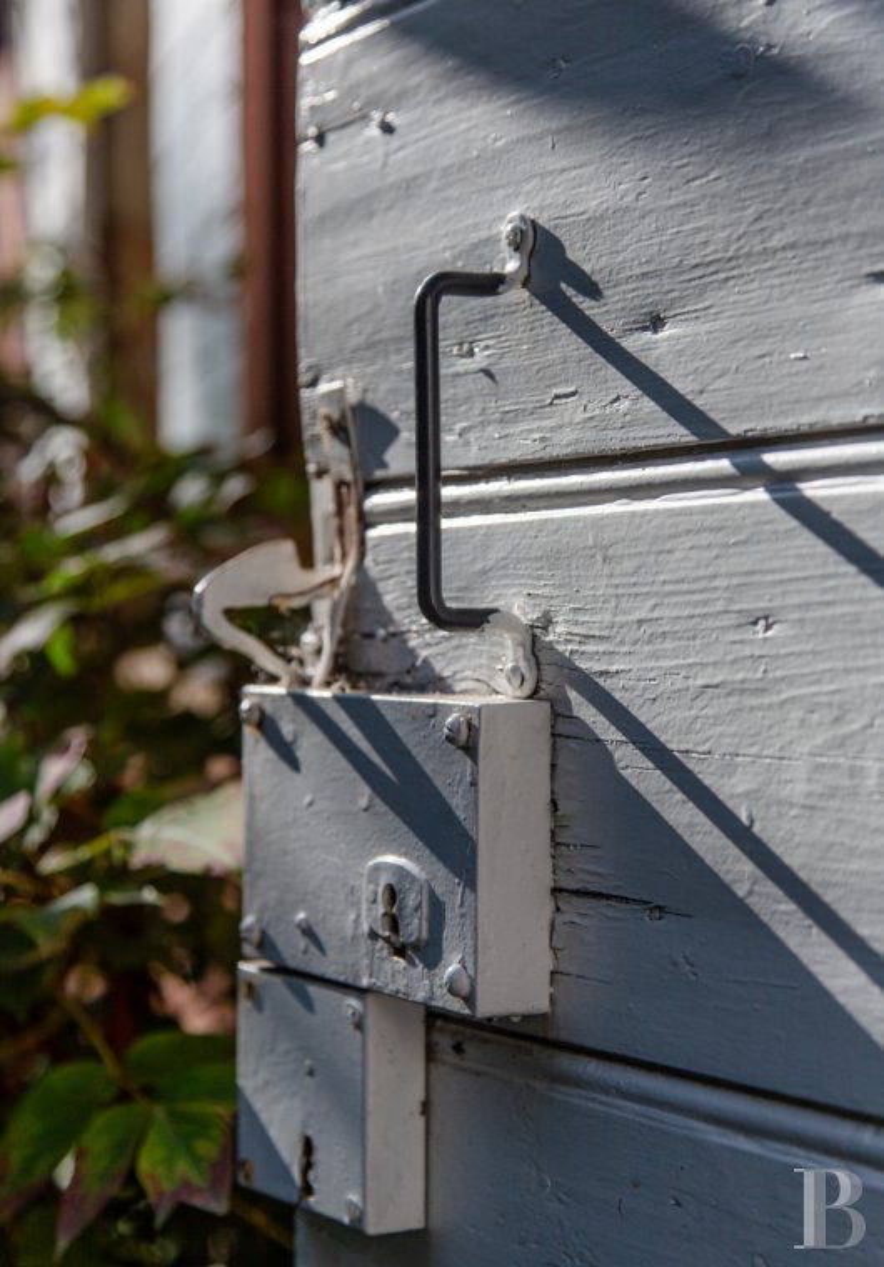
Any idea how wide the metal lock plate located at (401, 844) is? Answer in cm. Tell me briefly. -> Approximately 13.4 centimetres.
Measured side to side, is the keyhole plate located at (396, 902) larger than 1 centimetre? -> yep
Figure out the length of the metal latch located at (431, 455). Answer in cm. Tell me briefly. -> Looks like 16.7 centimetres.
